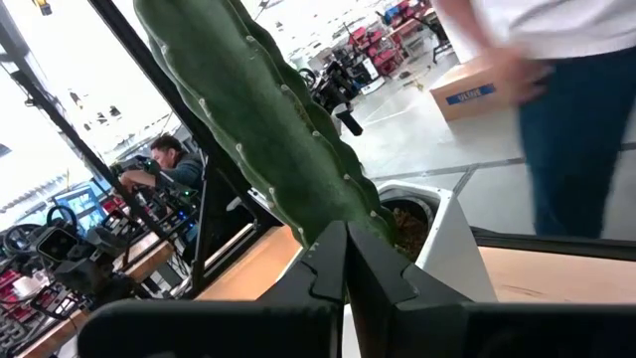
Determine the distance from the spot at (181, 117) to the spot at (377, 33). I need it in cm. 549.1 centimeters
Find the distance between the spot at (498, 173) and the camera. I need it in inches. 91.7 inches
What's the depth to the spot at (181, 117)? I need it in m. 0.767 meters
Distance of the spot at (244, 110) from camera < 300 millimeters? Yes
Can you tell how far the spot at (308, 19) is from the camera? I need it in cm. 488.9 centimeters
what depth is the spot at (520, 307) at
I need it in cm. 3.6 centimeters
